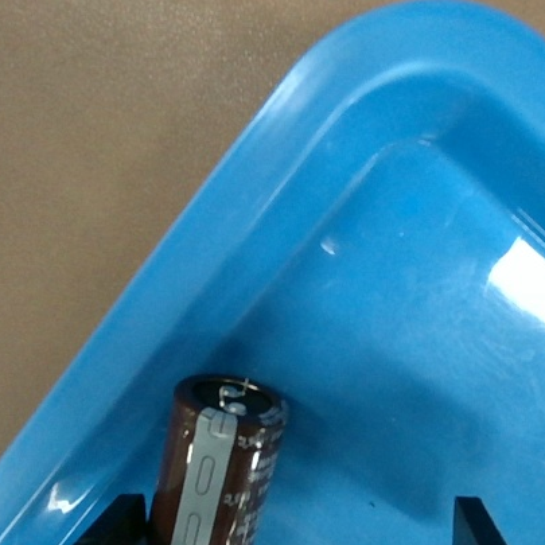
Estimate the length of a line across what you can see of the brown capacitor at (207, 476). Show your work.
True size ≈ 2.7 cm
Opposite edges: (162, 467), (266, 488)
Size in the image = √((266 − 162)² + (488 − 467)²) = 106 px
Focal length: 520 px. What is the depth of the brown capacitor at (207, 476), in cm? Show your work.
Depth = focal length × true size / size in the image = 520 × 2.7 / 106 = 13.2 cm
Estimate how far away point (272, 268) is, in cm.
13.7
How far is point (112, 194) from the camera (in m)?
0.142
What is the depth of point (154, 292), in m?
0.115
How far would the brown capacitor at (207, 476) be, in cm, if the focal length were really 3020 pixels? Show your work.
Depth = focal length × true size / size in the image = 3020 × 2.7 / 106 = 76.9 cm
